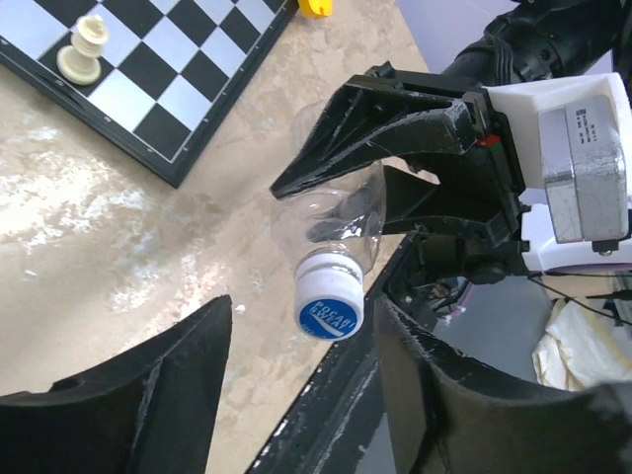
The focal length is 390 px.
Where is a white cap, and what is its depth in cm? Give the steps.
Position in the image: (330, 291)
Endpoints: (329, 253), (329, 340)
Size in pixels = 340 - 253 = 87 px
True size ~ 3.8 cm
Depth = focal length * true size / size in pixels = 390 * 3.8 / 87 = 17.0 cm
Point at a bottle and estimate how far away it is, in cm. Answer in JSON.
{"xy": [328, 226], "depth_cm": 18.3}
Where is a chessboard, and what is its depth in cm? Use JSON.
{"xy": [179, 59], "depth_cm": 32.5}
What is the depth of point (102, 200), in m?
0.29
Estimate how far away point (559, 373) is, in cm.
76.9
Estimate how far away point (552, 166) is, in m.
0.13
